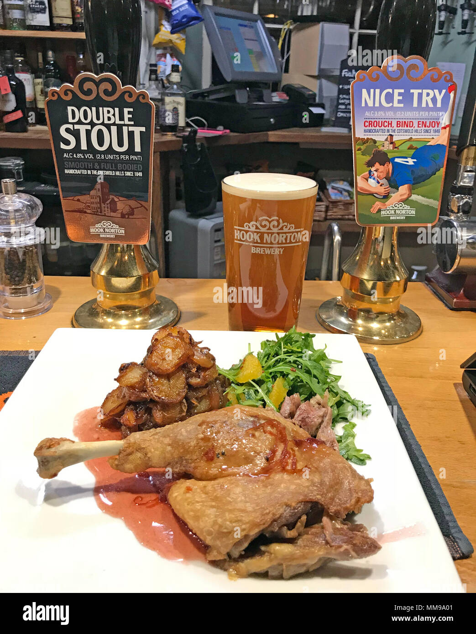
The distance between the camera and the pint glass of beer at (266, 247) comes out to 55.9 centimetres.
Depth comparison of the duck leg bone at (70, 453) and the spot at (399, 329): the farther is the spot at (399, 329).
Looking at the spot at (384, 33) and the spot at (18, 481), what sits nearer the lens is the spot at (18, 481).
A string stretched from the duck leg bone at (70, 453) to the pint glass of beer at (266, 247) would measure 24.4 centimetres.
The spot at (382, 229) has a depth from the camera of 59.8 centimetres.
